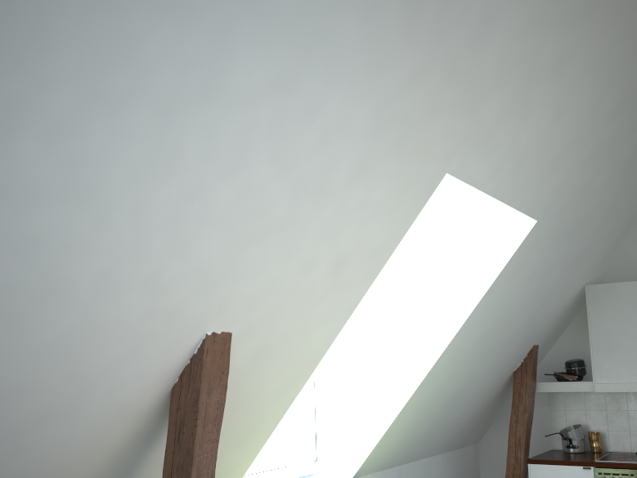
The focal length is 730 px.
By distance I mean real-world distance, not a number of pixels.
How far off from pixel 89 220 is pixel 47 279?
0.70ft

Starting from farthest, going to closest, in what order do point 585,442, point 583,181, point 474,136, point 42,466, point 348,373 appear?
point 585,442 > point 348,373 > point 583,181 > point 474,136 > point 42,466

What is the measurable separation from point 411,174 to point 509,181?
97cm

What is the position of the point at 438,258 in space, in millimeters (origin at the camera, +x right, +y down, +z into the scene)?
(801, 132, 4855)

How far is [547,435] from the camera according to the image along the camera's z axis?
264 inches

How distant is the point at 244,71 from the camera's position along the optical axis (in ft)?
6.94

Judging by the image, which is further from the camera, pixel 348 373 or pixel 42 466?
pixel 348 373

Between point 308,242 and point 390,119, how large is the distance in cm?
57

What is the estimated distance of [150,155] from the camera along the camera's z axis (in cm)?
205

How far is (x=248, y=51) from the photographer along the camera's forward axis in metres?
2.08

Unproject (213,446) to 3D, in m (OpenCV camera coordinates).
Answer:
(-0.41, 0.81, 2.80)

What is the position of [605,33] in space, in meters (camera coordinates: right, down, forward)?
(1.41, -1.01, 3.65)

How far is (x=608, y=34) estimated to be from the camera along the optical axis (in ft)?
12.1

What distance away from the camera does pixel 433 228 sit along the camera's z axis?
466 cm

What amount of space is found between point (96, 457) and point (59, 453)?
0.20 metres

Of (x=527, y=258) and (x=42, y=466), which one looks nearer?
(x=42, y=466)

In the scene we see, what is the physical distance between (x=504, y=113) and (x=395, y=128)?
801mm

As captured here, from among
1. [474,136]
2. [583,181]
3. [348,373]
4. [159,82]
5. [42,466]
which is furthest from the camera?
[348,373]

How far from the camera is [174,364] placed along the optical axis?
8.92 ft

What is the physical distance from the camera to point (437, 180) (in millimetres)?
3315

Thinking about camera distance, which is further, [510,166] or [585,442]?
[585,442]

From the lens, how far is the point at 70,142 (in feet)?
6.04

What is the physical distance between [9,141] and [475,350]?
410 cm
